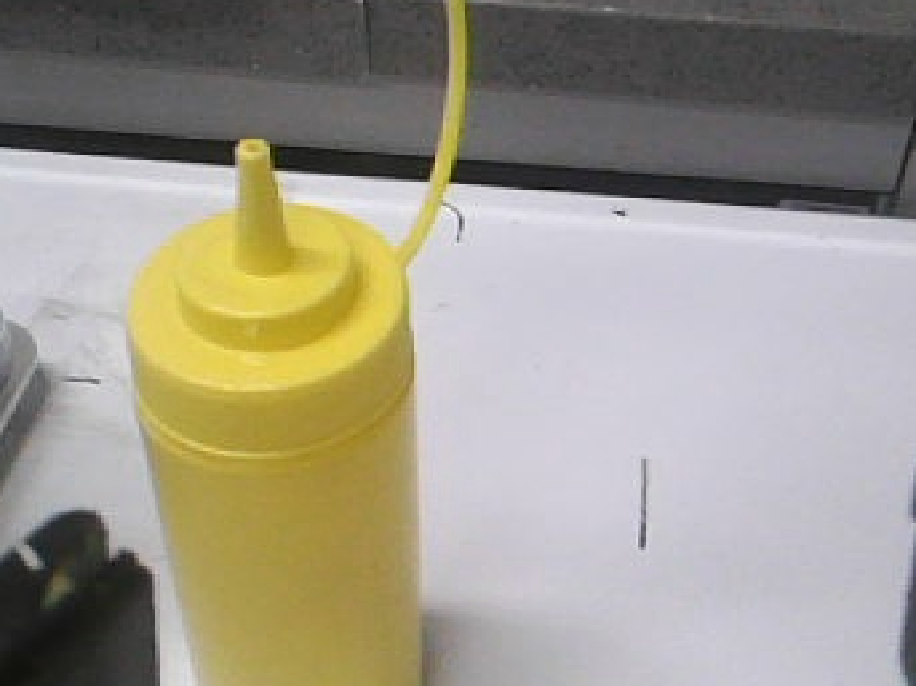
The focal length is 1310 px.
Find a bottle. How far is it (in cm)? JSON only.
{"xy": [268, 313], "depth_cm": 26.4}
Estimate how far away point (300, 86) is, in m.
0.551
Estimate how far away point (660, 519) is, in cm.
43.7
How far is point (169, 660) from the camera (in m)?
0.392
